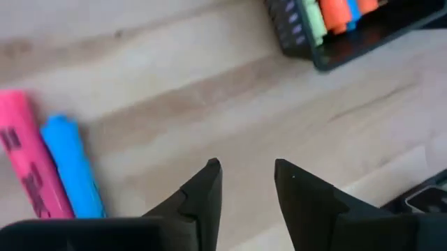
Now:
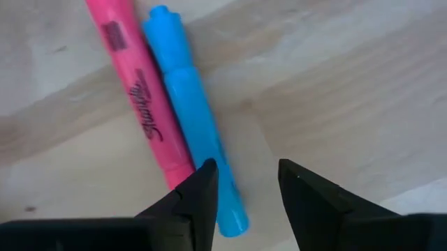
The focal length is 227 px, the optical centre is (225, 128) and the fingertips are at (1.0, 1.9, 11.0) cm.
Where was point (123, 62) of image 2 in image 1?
[18, 158]
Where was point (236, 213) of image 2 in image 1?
out of view
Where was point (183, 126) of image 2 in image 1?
[71, 201]
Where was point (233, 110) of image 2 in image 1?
[118, 186]
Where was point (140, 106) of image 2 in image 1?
[31, 191]
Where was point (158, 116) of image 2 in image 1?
[48, 197]
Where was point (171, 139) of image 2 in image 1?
[59, 215]
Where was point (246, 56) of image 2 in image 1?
[130, 146]
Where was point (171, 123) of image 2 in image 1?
[61, 199]
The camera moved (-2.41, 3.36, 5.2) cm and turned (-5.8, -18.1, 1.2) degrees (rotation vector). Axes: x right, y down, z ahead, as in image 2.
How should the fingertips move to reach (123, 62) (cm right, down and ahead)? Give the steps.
In image 1: (18, 158)
Lens distortion: small
With the camera's turn undone = (18, 158) rotated by (5.8, 18.1, -1.2) degrees = (124, 134)
Shift in y = 134 - 62 = 72 px
Pixels from centre = 134 - 128 = 6 px
Depth = (focal length · move down - pixels from centre · move ahead) / shift = (227 · 3.36 - 6 · 5.2) / 72 = (762.72 - 31.2) / 72 = 731.52 / 72 = 10.2 cm
Right of the camera = (x - centre x) · depth / focal length = (123 - 225) · 10.2 / 227 = -4.6 cm
Down from the camera = (y - centre y) · depth / focal length = (62 - 128) · 10.2 / 227 = -3.0 cm
Offset = (right, down, depth) - fingertips = (-4.6, -3.0, 10.2) - (1.0, 1.9, 11.0) = (-5.6, -4.9, -0.8) cm
Between the fingers? no
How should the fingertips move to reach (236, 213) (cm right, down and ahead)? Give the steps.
In image 1: out of view, so can't triangulate
Depth by eye ≈ 12.0 cm
Right of the camera = (x - centre x) · depth / focal length = (236 - 225) · 12.0 / 227 = 0.6 cm
Down from the camera = (y - centre y) · depth / focal length = (213 - 128) · 12.0 / 227 = 4.5 cm
Offset = (right, down, depth) - fingertips = (0.6, 4.5, 12.0) - (1.0, 1.9, 11.0) = (-0.4, 2.6, 1.0) cm
Between the fingers? no
